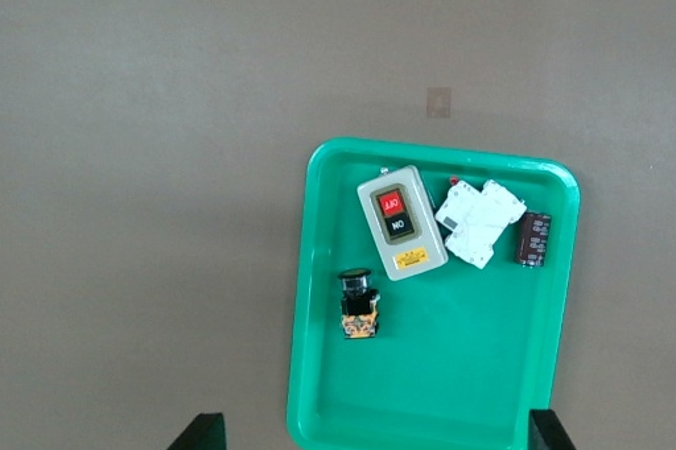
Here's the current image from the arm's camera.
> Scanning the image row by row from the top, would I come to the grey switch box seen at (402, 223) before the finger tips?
yes
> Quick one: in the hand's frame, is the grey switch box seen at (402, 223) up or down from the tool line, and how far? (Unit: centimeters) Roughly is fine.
up 4
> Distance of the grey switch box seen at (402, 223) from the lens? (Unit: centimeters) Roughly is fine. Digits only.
47
